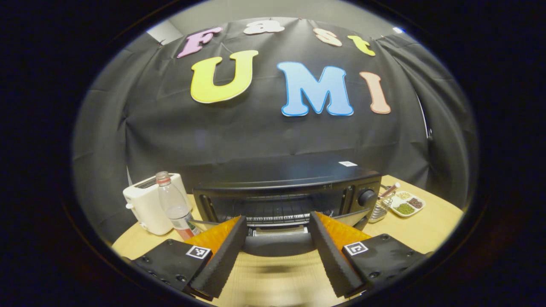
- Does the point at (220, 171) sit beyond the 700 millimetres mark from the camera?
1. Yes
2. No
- 2
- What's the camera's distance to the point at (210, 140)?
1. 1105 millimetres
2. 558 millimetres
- 2
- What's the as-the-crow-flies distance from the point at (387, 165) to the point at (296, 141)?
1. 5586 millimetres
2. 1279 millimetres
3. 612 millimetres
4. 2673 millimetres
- 3
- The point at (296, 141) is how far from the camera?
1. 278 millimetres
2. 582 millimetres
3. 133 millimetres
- 2
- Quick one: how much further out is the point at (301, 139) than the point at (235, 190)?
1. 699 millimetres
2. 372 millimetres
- 2
